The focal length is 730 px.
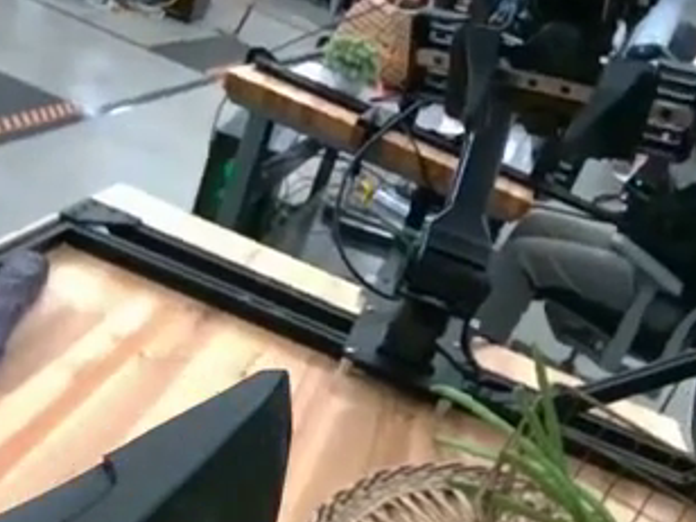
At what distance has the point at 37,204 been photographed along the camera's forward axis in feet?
8.91

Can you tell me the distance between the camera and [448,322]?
74.4 centimetres

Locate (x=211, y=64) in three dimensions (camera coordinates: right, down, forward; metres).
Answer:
(-0.914, -1.346, 5.211)

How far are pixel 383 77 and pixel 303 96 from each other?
333 mm

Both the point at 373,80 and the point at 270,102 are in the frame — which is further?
the point at 373,80

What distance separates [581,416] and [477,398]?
129mm

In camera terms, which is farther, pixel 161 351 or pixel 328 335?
pixel 328 335

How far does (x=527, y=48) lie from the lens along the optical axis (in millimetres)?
466

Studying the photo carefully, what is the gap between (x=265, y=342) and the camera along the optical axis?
0.75 meters

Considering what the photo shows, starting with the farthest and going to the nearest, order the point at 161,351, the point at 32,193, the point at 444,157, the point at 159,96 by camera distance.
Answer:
the point at 159,96 > the point at 32,193 > the point at 444,157 > the point at 161,351

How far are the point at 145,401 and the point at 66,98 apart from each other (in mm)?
3451

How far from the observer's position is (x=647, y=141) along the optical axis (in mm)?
444

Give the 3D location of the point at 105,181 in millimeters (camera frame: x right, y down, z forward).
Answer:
(-950, -312, 3060)

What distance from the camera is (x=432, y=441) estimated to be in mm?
685

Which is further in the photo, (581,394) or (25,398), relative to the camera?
(581,394)

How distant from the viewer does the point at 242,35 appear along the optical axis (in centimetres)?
573.7

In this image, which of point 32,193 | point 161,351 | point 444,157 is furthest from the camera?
point 32,193

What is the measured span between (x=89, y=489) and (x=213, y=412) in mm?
21

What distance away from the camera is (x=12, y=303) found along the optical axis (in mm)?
628

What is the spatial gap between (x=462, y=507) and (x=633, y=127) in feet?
1.14

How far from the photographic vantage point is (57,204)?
2.77m

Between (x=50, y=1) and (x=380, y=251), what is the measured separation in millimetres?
3507

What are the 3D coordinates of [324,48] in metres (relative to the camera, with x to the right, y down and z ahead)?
(-0.059, -0.601, 2.115)
